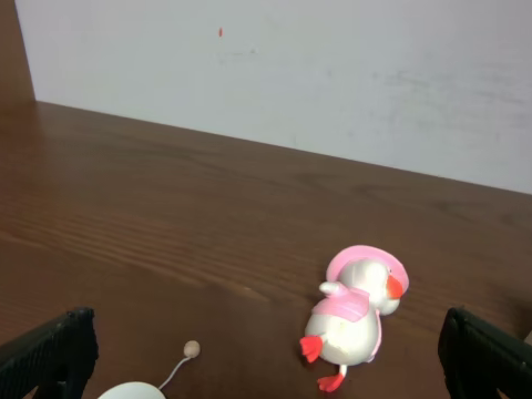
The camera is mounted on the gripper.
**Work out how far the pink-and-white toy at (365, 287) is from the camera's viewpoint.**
It's 28.7 centimetres away.

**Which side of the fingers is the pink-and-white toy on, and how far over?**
From here, 8.2 centimetres right.

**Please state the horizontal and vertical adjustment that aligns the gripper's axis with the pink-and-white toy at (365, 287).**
Go 8.2 centimetres right and 11.7 centimetres down.

